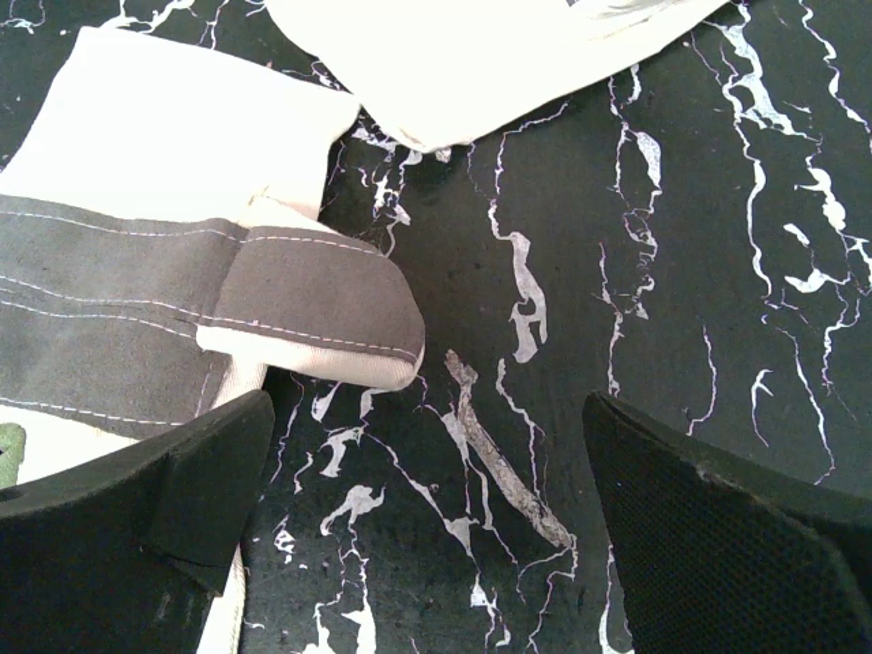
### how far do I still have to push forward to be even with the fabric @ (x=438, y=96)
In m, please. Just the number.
0.129

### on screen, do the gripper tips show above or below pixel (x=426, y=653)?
Above

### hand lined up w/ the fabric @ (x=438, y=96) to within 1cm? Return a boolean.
False

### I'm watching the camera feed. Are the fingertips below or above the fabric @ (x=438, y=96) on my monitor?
Below

